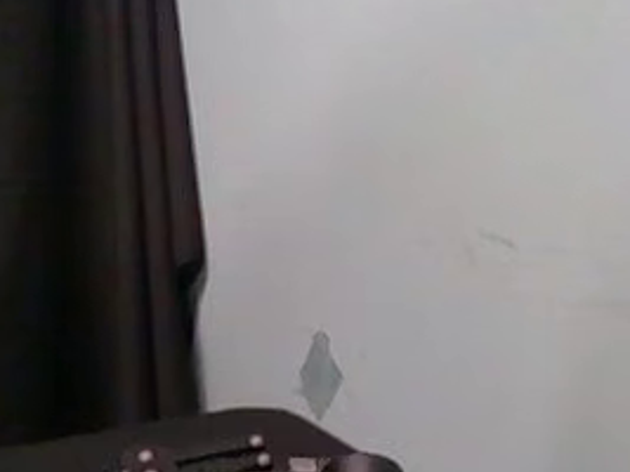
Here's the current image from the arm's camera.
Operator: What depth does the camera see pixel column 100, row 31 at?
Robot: About 88 cm.
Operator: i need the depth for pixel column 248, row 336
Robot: About 86 cm.
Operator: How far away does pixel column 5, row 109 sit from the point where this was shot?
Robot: About 88 cm.
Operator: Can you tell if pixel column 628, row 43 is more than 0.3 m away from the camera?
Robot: Yes.
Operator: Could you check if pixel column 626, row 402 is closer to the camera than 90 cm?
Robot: Yes.
